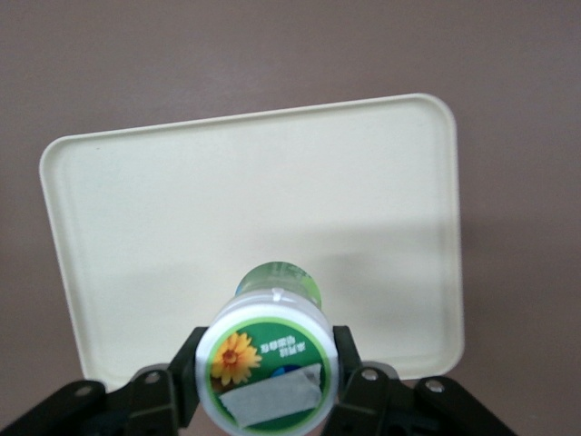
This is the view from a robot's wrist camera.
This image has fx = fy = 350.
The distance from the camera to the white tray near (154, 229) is 341 millimeters.
